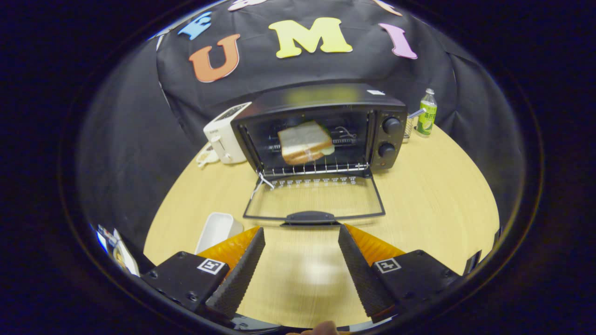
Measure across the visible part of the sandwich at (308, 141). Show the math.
Real size ≈ 9.6 cm
Edges: (281, 150), (329, 135)
Size in the image = √((329 − 281)² + (150 − 135)²) = 50 px
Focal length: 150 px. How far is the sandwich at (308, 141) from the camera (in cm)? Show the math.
Depth = focal length × real size / size in the image = 150 × 9.6 / 50 = 28.8 cm
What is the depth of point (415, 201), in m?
0.22
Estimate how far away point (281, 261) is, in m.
0.19
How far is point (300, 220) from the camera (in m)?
0.22
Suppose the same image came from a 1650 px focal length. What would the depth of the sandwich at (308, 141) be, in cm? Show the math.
Depth = focal length × real size / size in the image = 1650 × 9.6 / 50 = 316.8 cm
